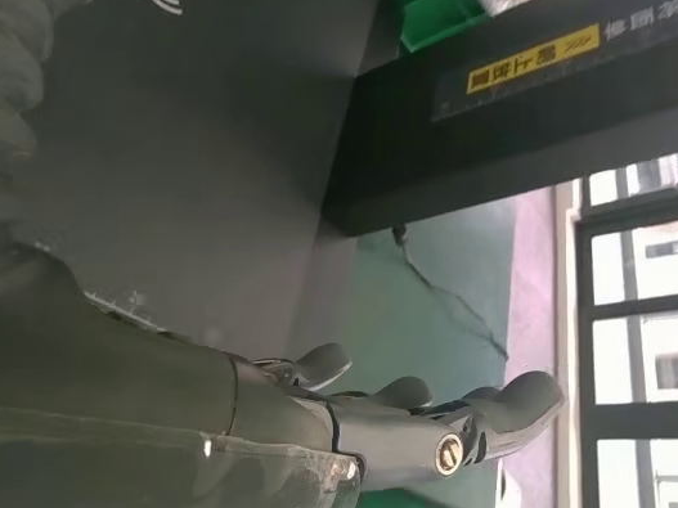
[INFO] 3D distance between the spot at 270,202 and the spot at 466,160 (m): 0.098
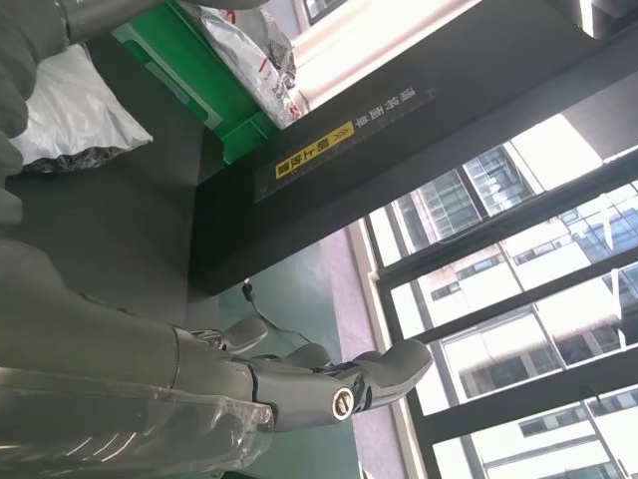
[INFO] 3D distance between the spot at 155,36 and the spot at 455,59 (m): 0.282
